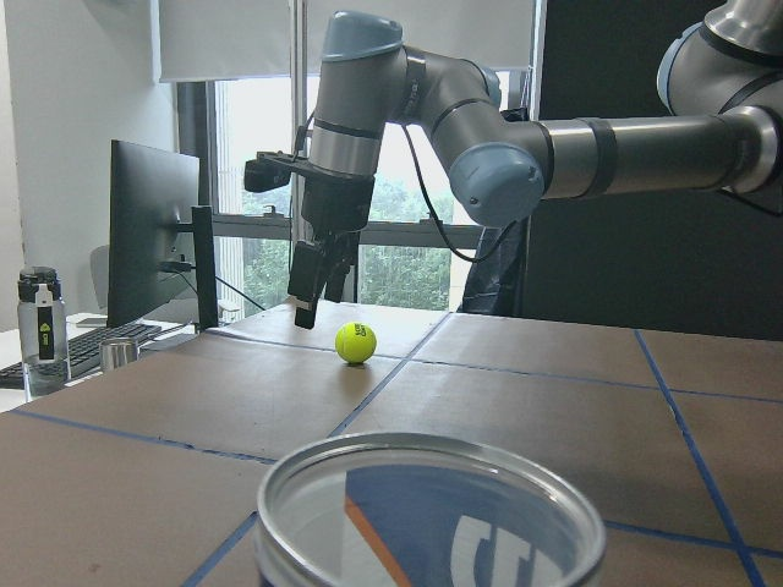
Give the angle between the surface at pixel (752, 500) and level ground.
around 0°
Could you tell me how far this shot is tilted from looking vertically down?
around 80°
